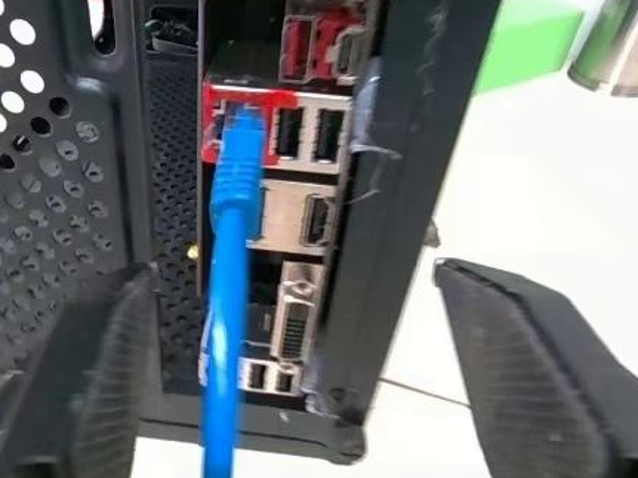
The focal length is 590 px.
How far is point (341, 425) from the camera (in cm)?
19.2
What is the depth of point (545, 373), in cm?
7.0
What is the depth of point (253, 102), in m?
0.122
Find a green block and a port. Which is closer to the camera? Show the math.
Green block: pixel (536, 27), depth ~ 41.6 cm
Port: pixel (286, 117), depth ~ 12.5 cm
Compare the depths: 12.5 < 41.6
Closer to the camera: port
